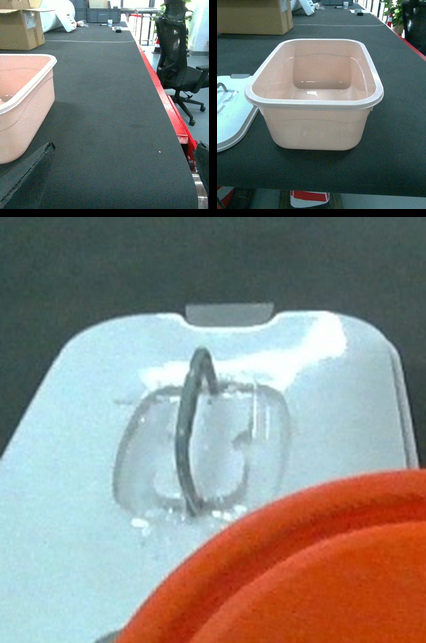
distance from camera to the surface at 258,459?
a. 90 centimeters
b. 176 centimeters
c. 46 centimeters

c

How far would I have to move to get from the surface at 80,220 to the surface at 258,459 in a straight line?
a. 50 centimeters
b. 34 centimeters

a

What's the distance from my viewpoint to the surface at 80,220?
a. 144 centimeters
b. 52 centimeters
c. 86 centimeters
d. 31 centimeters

c

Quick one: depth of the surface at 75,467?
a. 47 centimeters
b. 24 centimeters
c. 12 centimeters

a

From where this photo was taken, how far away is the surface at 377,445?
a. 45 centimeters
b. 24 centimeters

a

